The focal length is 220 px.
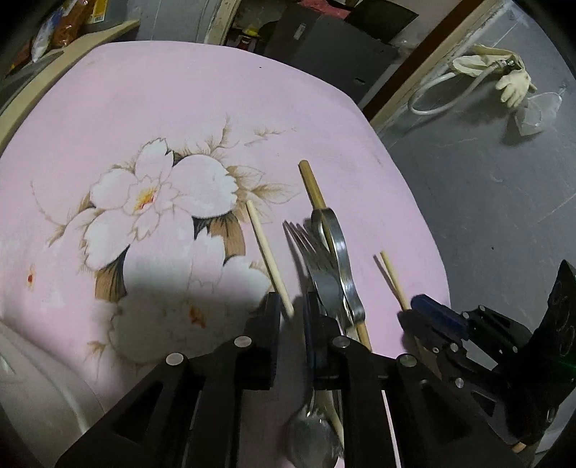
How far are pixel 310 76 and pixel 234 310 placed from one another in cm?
35.9

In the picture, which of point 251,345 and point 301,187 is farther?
point 301,187

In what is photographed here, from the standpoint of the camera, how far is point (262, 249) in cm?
13.3

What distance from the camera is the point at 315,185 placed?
0.551ft

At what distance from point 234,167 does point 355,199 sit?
0.107 meters

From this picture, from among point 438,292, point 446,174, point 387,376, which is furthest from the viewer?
point 446,174

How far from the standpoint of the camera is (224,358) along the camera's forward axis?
0.226 feet

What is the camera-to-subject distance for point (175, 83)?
156 millimetres

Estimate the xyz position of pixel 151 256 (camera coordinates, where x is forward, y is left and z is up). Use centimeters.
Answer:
(9.9, 7.2, -0.7)

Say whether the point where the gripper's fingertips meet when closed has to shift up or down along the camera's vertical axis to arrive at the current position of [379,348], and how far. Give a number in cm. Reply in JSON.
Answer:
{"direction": "down", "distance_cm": 4.1}

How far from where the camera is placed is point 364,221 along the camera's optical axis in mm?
181

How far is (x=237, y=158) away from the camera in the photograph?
5.94 inches

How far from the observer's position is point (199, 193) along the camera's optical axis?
126 millimetres

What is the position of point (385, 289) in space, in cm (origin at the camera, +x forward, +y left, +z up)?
(16.1, -7.6, -3.7)

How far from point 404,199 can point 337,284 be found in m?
0.166

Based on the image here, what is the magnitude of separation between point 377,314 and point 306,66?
1.088 metres

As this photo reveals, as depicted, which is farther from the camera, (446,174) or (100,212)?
(446,174)

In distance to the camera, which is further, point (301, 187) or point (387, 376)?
point (301, 187)

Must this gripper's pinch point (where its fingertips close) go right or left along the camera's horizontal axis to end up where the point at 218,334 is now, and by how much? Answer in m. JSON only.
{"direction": "left", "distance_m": 0.035}

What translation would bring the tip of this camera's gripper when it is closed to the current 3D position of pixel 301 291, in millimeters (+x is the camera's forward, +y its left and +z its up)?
(1, -7, 5)

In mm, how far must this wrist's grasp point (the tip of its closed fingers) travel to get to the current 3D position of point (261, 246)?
37

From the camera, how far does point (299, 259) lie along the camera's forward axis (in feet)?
0.460

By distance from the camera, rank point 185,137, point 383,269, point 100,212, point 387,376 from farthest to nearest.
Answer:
point 383,269 > point 185,137 > point 100,212 > point 387,376

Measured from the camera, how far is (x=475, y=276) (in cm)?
54.4

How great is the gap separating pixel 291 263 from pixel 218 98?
16.8 cm

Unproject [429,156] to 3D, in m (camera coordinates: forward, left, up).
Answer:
(0.700, -0.554, 0.342)
